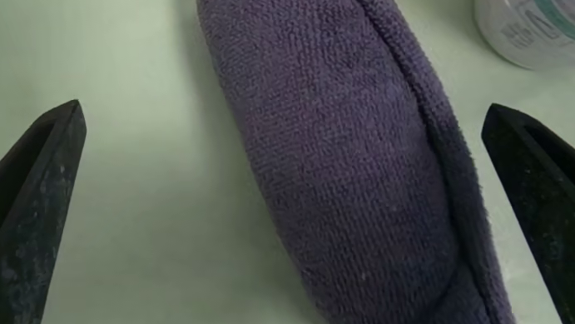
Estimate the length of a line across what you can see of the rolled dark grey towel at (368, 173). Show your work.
Real size ~ 5.2 cm
Endpoints: (270, 214), (462, 135)
Apparent size = sqrt((462 - 270)**2 + (214 - 135)**2) = 208 px
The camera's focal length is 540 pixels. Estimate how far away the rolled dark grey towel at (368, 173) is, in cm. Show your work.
Distance = focal length * real size / apparent size = 540 * 5.2 / 208 = 13.5 cm
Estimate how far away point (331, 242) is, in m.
0.130
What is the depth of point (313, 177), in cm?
13.2
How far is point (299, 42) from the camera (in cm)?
13.4
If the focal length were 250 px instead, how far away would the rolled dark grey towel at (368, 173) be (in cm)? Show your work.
Distance = focal length * real size / apparent size = 250 * 5.2 / 208 = 6.2 cm
